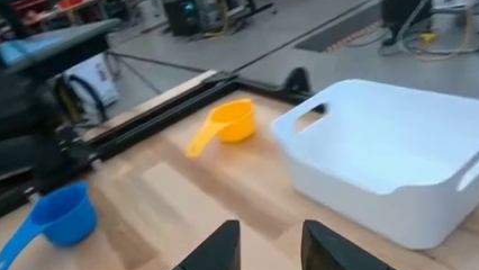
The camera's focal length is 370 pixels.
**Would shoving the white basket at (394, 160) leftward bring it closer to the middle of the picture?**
yes

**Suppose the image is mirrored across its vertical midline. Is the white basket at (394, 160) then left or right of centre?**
left

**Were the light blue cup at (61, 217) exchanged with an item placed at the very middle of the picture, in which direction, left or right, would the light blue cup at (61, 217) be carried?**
right

